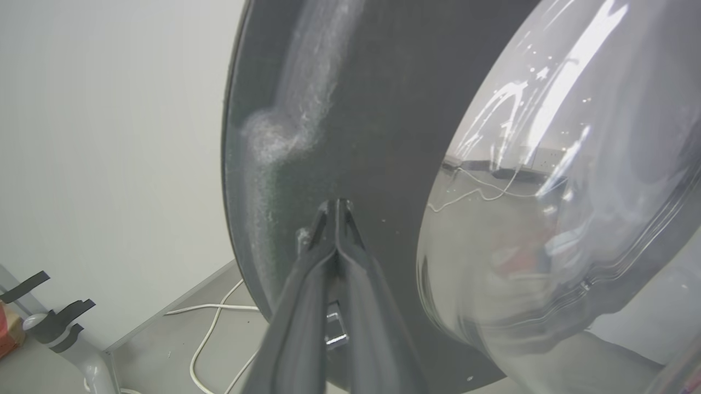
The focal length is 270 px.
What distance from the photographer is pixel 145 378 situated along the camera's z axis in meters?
0.561

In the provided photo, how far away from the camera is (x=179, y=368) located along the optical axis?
1.896 ft

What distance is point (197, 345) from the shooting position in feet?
2.025

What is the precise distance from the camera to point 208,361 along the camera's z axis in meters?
0.586

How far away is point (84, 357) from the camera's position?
49.1 cm

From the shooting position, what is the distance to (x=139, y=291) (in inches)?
22.16

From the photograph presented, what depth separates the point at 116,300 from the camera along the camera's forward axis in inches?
20.96

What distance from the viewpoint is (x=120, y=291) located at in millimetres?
534

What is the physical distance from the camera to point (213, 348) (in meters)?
0.611
